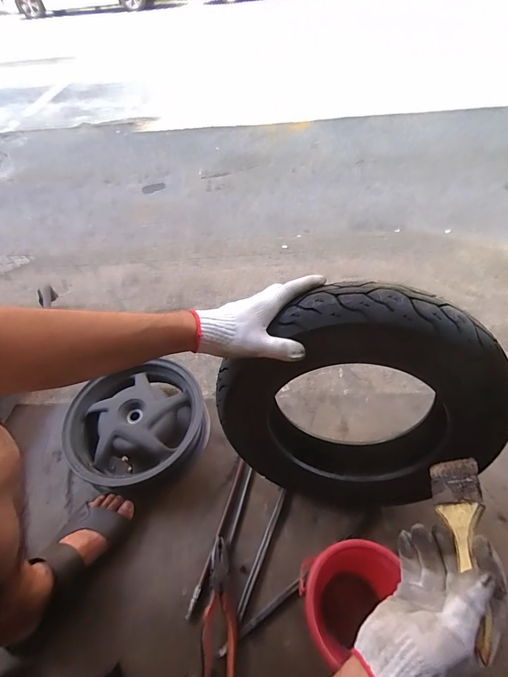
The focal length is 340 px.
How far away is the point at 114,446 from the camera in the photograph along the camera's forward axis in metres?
0.68

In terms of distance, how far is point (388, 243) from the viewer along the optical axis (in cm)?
153.7

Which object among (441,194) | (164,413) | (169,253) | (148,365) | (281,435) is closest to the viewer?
(281,435)

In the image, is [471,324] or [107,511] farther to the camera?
[107,511]

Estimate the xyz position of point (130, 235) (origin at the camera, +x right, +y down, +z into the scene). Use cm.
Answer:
(-69.3, -58.1, 193.4)

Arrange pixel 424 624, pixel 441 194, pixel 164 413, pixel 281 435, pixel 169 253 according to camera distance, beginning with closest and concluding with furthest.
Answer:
pixel 424 624 < pixel 281 435 < pixel 164 413 < pixel 169 253 < pixel 441 194

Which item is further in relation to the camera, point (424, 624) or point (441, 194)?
point (441, 194)

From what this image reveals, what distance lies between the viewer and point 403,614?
1.018ft

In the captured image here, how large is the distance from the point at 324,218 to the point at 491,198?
103.3 centimetres

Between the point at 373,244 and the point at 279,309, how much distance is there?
1.27 m

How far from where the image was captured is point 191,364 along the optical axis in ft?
3.13

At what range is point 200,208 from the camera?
193.8 centimetres

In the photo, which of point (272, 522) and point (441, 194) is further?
point (441, 194)

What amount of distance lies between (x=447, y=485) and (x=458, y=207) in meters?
2.06

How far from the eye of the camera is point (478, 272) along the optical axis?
131.1 centimetres

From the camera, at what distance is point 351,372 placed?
34.50 inches

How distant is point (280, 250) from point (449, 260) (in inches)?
27.81

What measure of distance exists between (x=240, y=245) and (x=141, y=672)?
143.5 cm

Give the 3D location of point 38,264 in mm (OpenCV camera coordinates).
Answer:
(-1055, -362, 1680)

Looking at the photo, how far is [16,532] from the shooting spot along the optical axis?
0.37m

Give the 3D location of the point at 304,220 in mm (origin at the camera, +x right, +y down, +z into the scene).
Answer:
(267, -626, 1817)

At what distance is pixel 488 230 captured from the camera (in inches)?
71.18

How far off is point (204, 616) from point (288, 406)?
42.2 centimetres
